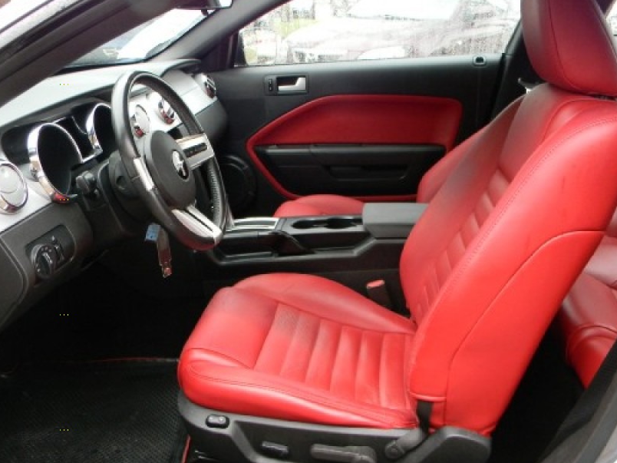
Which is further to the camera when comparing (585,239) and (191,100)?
(191,100)

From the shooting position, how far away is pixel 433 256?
1556 millimetres

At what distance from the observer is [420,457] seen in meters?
1.21

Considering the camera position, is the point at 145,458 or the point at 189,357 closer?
the point at 189,357

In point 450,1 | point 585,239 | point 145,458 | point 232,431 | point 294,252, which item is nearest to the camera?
point 585,239

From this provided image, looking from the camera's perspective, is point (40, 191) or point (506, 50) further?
point (506, 50)

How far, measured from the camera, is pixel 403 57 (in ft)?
8.90

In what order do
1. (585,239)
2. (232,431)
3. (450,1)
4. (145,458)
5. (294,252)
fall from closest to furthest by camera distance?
(585,239) < (232,431) < (145,458) < (294,252) < (450,1)

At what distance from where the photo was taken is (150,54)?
2.53m

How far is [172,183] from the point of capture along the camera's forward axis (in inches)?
57.5

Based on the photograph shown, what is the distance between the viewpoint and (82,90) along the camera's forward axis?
5.80 feet

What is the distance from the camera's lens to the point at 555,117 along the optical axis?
3.87 ft

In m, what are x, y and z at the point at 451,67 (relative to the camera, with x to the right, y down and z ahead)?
(0.61, -0.70, 2.67)

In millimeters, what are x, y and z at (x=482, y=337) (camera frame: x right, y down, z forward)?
(306, 186, 1106)

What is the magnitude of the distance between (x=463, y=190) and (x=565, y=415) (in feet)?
1.86

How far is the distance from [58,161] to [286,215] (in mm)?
900

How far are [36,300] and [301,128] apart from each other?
154cm

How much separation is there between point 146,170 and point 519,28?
5.78ft

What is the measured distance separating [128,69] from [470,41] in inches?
56.8

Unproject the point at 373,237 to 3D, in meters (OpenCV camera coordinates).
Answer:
(0.20, 0.02, 1.98)

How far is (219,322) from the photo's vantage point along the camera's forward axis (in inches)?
58.8

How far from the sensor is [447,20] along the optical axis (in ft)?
8.60

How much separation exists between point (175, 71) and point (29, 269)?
1299 millimetres
